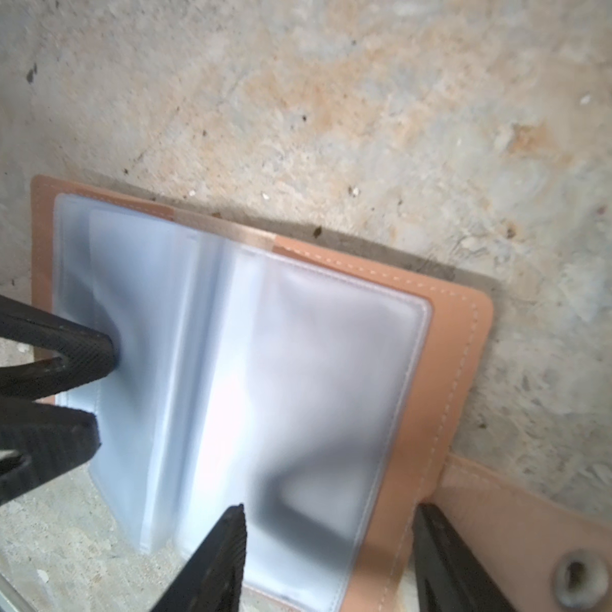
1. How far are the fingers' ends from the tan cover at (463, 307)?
approx. 6.6 centimeters
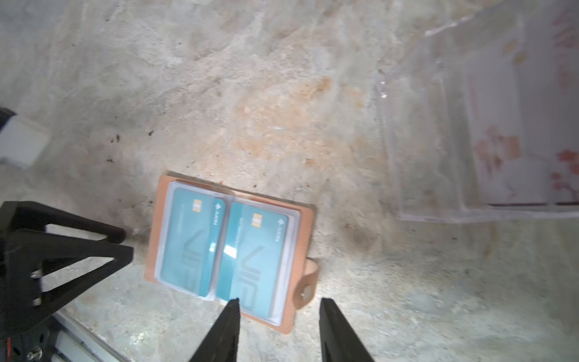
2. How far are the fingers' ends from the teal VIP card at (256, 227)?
approx. 9.4 centimeters
